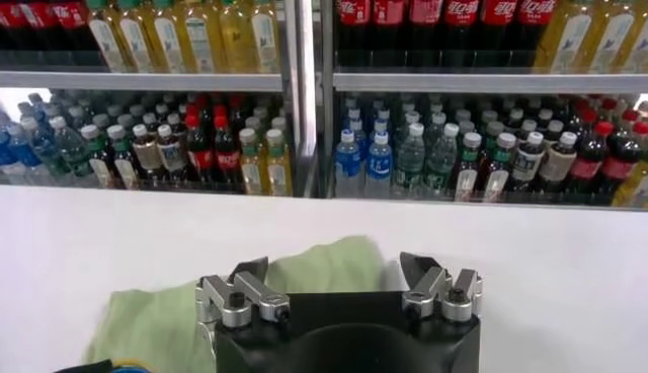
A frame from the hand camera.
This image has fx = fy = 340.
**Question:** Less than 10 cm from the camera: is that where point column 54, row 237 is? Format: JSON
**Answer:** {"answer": false}

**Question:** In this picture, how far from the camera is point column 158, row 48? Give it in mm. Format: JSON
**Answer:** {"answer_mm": 749}

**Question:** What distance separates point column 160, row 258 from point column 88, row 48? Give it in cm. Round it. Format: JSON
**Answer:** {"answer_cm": 79}

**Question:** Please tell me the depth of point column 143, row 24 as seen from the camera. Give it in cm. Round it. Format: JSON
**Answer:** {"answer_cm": 72}

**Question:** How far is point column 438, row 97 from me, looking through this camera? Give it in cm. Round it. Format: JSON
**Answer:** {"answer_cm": 92}

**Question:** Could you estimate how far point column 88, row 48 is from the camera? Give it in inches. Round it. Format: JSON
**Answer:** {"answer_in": 30}

